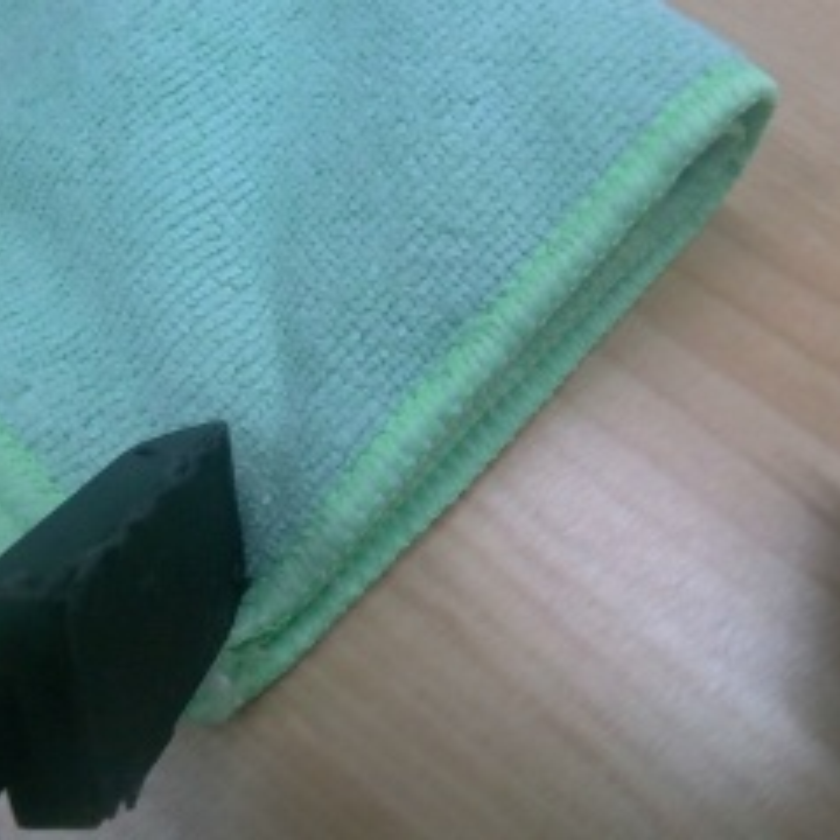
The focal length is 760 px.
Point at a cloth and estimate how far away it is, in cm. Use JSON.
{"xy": [288, 218], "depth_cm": 9.5}
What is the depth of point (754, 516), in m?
0.105
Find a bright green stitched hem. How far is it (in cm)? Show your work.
Position in the image: (460, 446)
Edges: (192, 714), (764, 75)
Size in the image = √((764 − 192)² + (714 − 75)²) = 858 px
Actual size ≈ 10.3 cm
Distance = focal length × actual size / size in the image = 760 × 10.3 / 858 = 9.1 cm
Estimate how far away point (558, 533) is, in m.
0.105
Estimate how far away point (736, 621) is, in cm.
10.0
